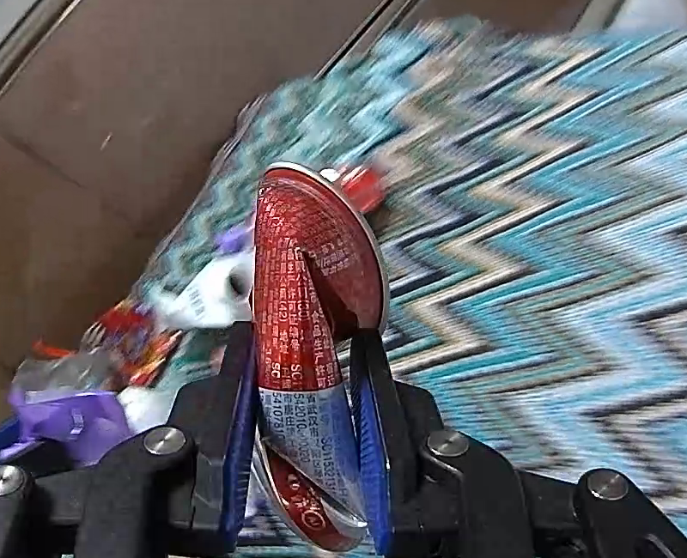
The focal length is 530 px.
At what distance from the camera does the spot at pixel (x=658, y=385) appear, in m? 0.187 meters
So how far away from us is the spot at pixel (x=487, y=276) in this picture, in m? 0.277 meters
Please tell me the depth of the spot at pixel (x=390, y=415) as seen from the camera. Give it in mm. 89 millimeters
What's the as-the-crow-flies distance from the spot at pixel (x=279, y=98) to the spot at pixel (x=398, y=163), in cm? 27.8 centimeters
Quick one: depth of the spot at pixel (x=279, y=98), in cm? 59.5 centimeters
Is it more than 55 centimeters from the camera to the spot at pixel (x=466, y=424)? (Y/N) N
